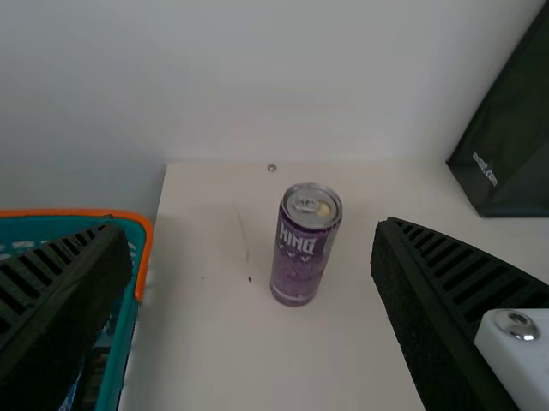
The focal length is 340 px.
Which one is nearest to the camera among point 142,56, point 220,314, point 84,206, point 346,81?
point 220,314

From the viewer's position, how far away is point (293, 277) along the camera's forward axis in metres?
0.337

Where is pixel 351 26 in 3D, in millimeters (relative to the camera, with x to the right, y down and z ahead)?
(95, -216, 411)

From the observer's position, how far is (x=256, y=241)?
0.448m

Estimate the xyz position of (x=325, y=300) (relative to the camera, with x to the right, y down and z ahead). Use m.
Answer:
(0.061, 0.119, 0.399)

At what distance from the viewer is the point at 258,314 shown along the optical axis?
0.381m

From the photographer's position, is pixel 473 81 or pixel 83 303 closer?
pixel 83 303

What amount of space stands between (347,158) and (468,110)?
0.197 metres

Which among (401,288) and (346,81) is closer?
(401,288)

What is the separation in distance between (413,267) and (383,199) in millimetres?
445

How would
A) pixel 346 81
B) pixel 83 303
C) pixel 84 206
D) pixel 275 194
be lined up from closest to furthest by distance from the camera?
1. pixel 83 303
2. pixel 346 81
3. pixel 275 194
4. pixel 84 206

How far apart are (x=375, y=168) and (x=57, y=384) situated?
543mm

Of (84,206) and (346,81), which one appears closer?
(346,81)

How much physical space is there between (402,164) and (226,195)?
0.306 m

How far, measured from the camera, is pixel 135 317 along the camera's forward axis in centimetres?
36.9

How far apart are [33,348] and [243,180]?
459mm

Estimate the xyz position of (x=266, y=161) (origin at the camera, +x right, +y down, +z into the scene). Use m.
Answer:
(-0.014, -0.065, 0.557)

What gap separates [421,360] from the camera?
0.079 metres

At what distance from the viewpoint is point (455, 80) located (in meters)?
0.477

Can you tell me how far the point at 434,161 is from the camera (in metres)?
0.587

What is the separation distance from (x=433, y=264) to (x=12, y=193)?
70.0cm

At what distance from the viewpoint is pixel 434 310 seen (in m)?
0.077

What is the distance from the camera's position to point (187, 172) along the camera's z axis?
52.8 cm
